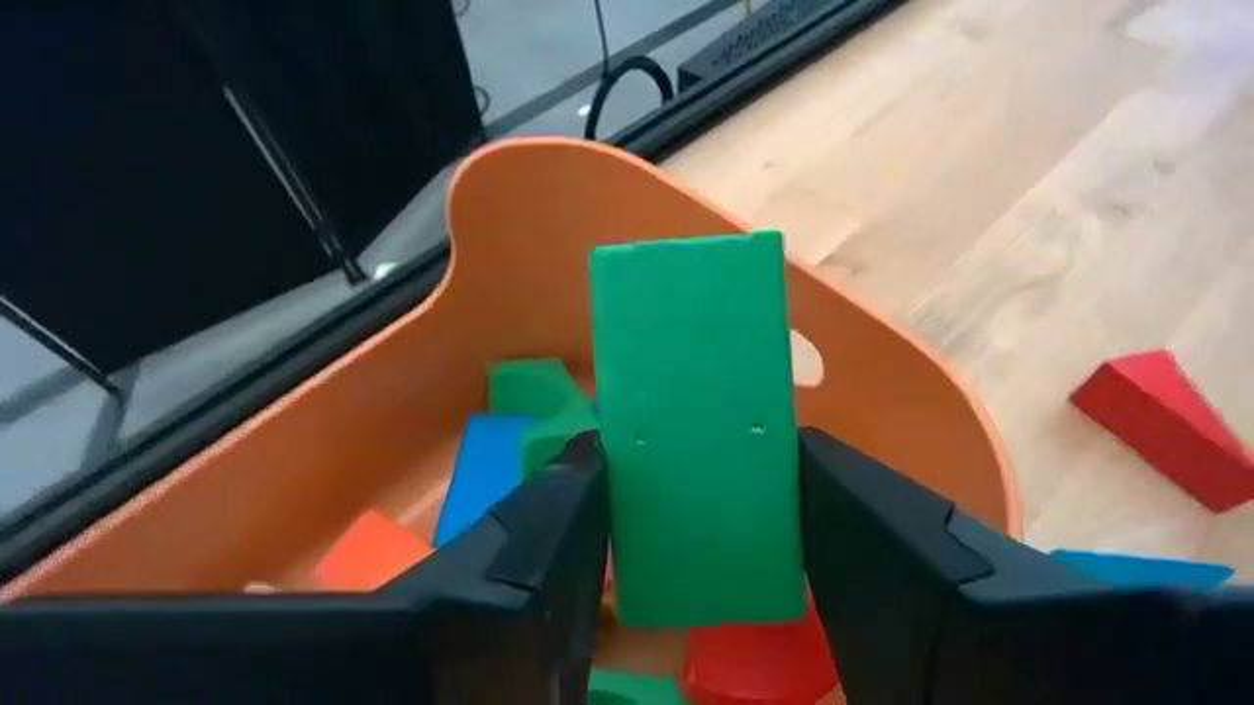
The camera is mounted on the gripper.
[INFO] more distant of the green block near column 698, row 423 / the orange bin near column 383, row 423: the orange bin
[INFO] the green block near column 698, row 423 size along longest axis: 5.9 cm
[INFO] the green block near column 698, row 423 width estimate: 3.1 cm
